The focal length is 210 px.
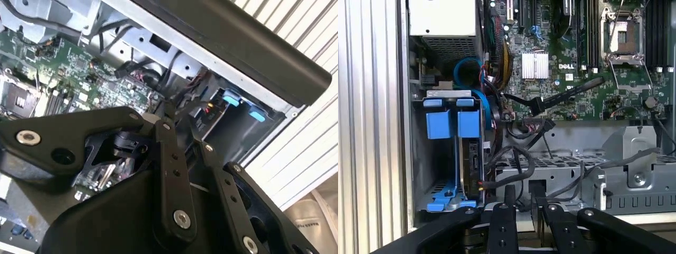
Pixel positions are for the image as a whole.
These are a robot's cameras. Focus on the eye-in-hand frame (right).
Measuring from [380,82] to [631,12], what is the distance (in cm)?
44.4

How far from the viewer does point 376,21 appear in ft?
1.144

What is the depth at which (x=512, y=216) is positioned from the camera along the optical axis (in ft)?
0.345

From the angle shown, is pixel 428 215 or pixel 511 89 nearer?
pixel 428 215

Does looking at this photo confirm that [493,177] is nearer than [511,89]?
Yes

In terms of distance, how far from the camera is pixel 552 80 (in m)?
0.349

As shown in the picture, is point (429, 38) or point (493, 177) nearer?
point (429, 38)

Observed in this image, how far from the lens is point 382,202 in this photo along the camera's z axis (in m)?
0.356

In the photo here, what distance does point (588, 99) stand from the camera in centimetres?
35.8

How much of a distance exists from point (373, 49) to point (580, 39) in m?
0.347

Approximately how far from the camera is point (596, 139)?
1.228 ft

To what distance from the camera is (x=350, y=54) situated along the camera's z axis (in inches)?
13.61

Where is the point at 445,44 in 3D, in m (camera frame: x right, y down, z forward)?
(-0.065, -0.088, 0.218)

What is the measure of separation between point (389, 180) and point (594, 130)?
1.215 feet

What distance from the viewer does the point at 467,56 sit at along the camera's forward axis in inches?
10.11

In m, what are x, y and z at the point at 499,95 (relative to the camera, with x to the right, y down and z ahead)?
(-0.010, -0.043, 0.272)

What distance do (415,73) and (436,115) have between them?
0.052 meters
